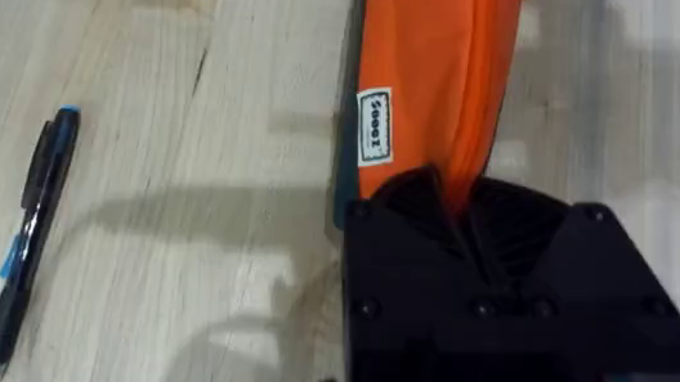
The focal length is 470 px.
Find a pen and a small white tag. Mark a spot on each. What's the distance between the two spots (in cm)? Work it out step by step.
Pen: pixel (57, 139), depth ≈ 24.5 cm
Small white tag: pixel (374, 98), depth ≈ 22.1 cm
Difference in the image plane ≈ 16.4 cm
Depth difference = 24.5 − 22.1 = 2.4 cm
Straight-line distance = √(difference in the image plane² + depth difference²) = √(16.4² + 2.4²) = 16.6 cm
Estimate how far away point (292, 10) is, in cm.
28.4
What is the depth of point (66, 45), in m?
0.263
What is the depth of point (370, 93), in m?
0.222
